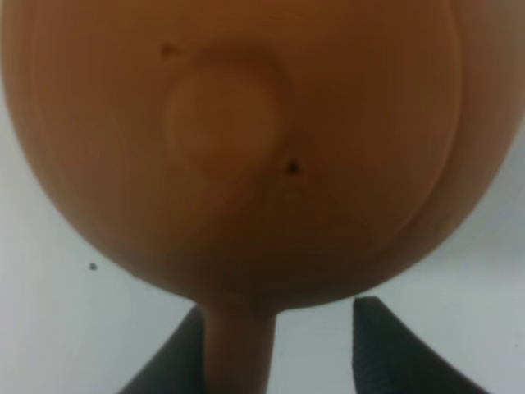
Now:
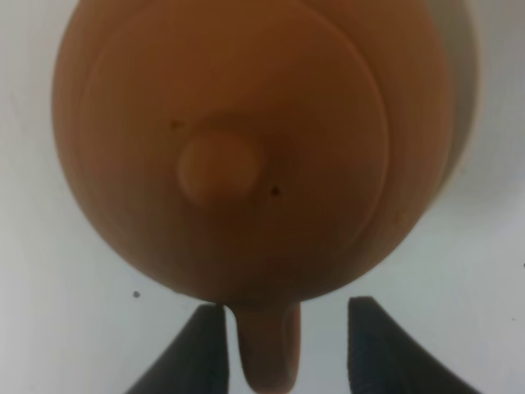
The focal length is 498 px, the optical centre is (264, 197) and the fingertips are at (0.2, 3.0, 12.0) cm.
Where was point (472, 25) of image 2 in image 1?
out of view
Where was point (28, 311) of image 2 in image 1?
out of view
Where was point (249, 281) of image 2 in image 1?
[239, 279]
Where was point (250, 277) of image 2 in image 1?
[241, 274]
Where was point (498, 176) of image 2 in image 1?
out of view
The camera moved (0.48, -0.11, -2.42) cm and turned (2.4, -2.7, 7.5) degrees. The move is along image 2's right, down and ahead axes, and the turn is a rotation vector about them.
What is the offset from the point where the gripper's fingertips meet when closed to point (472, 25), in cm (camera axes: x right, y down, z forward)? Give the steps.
In image 1: out of view, so can't triangulate
Depth by eye ~ 13.4 cm
Right of the camera = (x - centre x) * depth / focal length = (472 - 264) * 13.4 / 498 = 5.6 cm
Down from the camera = (y - centre y) * depth / focal length = (25 - 197) * 13.4 / 498 = -4.6 cm
Offset = (right, down, depth) - fingertips = (5.6, -4.6, 13.4) - (0.2, 3.0, 12.0) = (5.4, -7.6, 1.4) cm
Between the fingers? no
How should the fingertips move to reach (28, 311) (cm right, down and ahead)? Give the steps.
In image 1: out of view, so can't triangulate
Depth by eye ~ 19.9 cm
Right of the camera = (x - centre x) * depth / focal length = (28 - 264) * 19.9 / 498 = -9.4 cm
Down from the camera = (y - centre y) * depth / focal length = (311 - 197) * 19.9 / 498 = 4.6 cm
Offset = (right, down, depth) - fingertips = (-9.4, 4.6, 19.9) - (0.2, 3.0, 12.0) = (-9.6, 1.6, 7.9) cm
Between the fingers? no
